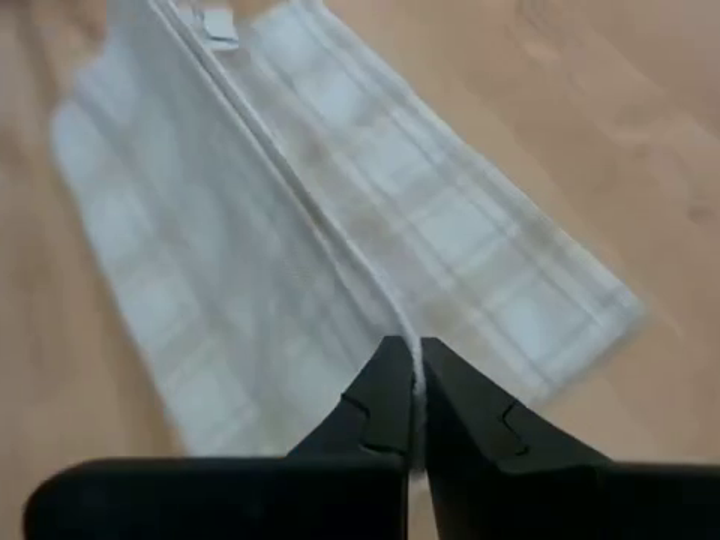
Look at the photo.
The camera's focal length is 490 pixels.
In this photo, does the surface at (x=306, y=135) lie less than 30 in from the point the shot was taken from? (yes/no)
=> Yes.
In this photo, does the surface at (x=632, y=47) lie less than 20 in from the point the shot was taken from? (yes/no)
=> Yes.
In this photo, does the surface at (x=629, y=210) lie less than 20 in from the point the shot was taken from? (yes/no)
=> Yes.
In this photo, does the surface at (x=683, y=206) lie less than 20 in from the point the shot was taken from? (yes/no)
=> Yes.
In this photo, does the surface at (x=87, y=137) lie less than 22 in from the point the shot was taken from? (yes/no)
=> Yes.
